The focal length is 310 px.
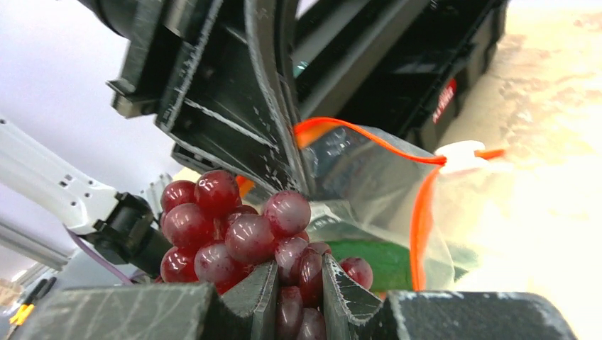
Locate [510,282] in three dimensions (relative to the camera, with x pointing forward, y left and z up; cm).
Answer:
(28.0, -18.7, -10.0)

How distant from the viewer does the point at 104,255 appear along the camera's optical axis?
1.442ft

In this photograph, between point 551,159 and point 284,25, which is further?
point 551,159

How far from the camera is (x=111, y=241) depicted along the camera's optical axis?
0.418 m

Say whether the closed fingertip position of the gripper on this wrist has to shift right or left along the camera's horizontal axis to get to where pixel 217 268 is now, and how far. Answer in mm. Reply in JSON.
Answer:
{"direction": "left", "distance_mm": 33}

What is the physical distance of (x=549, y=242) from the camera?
28.6cm

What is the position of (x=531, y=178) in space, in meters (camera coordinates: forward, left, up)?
(0.333, -0.246, -0.005)

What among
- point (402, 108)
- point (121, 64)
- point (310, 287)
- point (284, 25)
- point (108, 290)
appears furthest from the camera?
point (121, 64)

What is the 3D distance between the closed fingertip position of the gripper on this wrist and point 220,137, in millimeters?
74

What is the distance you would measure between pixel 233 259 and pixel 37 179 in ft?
1.228

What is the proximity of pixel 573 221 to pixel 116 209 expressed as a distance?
0.540m

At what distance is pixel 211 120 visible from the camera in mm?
163

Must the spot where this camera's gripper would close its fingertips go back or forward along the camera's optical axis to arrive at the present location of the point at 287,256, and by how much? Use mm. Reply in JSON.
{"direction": "back", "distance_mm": 26}

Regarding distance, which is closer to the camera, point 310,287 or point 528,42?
point 310,287

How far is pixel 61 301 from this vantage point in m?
0.032

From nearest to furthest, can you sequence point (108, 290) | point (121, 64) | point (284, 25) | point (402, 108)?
point (108, 290)
point (284, 25)
point (402, 108)
point (121, 64)

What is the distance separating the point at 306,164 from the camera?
17.1cm

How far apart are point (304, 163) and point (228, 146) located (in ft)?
0.139

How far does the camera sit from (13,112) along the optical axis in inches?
22.48

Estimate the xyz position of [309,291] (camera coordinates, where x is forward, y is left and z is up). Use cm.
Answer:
(11.2, -0.1, -4.3)

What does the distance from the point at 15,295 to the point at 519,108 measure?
3.330 ft

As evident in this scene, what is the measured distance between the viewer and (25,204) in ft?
2.056

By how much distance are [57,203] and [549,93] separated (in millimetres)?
641

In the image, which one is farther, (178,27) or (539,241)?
(539,241)

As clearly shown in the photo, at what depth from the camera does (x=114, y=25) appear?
15.1 cm

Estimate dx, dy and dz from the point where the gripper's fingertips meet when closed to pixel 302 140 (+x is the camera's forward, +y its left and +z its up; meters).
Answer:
(0.021, 0.000, 0.054)

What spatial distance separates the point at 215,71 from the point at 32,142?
356 mm
